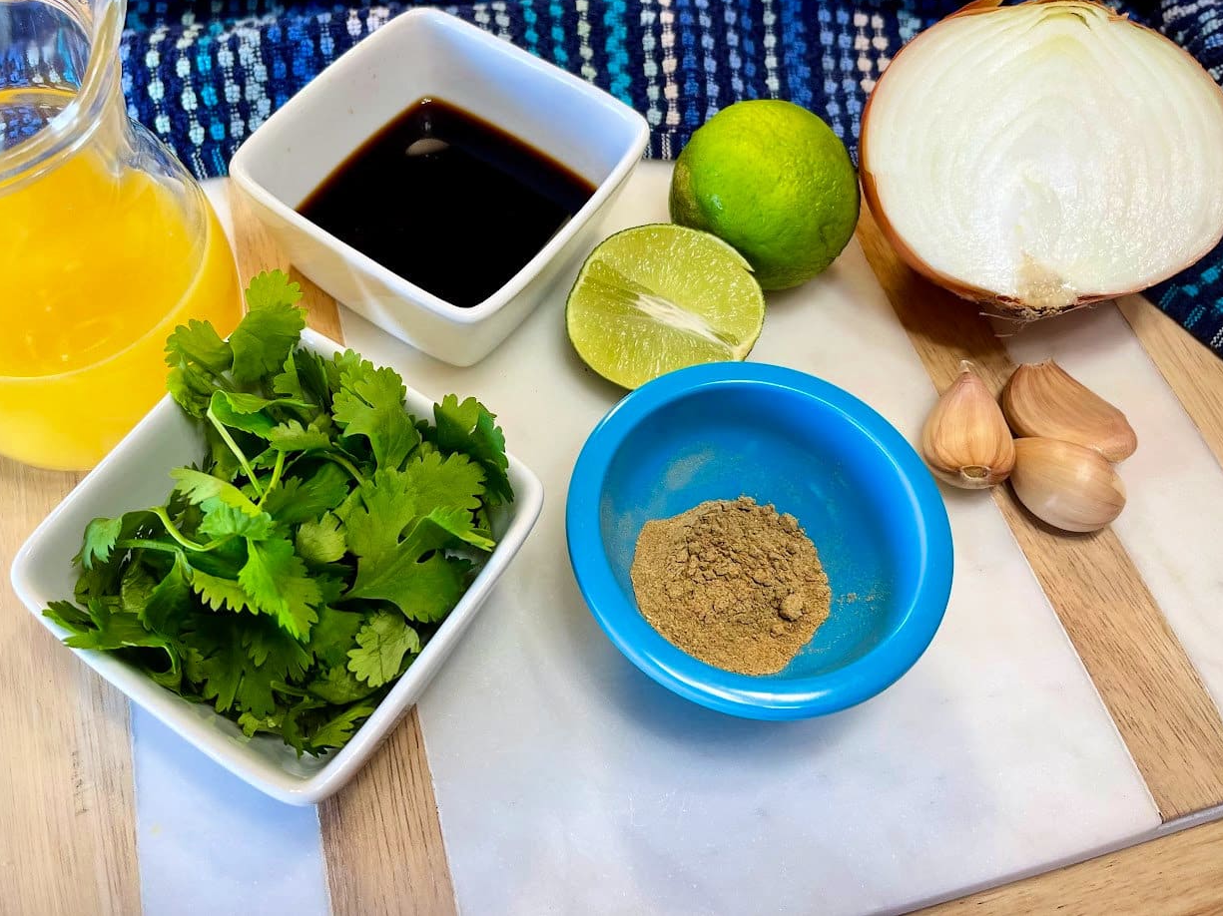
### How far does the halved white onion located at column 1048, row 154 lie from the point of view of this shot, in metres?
0.359

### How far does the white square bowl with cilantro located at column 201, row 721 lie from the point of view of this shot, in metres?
0.280

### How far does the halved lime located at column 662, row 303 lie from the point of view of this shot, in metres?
0.359

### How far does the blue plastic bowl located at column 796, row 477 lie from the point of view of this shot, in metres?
0.343

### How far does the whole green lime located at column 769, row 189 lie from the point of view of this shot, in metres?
0.347

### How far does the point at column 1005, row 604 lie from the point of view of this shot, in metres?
0.340

